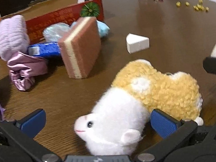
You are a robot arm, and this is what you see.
Tell me the width of the small white wedge sponge near 137,43 in the real world. I need it in centimeters. Use a full sentence.

For the small white wedge sponge near 137,43, the width is 3.2 centimeters.

Any idea how far the brown scouring sponge near 81,50 is from the small white wedge sponge near 137,43? I need it in centimeters. Use a full sentence.

The direct distance between the brown scouring sponge near 81,50 and the small white wedge sponge near 137,43 works out to 11.4 centimeters.

I'm wondering how far the plush toy near 143,98 is from the purple fuzzy roll near 11,36. I need it in centimeters. Use a full sentence.

The distance of the purple fuzzy roll near 11,36 from the plush toy near 143,98 is about 24.1 centimeters.

Which is nearer to us in this shot, the purple fuzzy roll near 11,36 or the plush toy near 143,98? Use a full sentence.

Of the purple fuzzy roll near 11,36 and the plush toy near 143,98, the one in front from the camera's view is the plush toy.

How far does the brown scouring sponge near 81,50 lie from the point of view of this shot? I need it in centimeters. Use a full sentence.

Along the camera's viewing axis, the brown scouring sponge near 81,50 is 24.0 centimeters out.

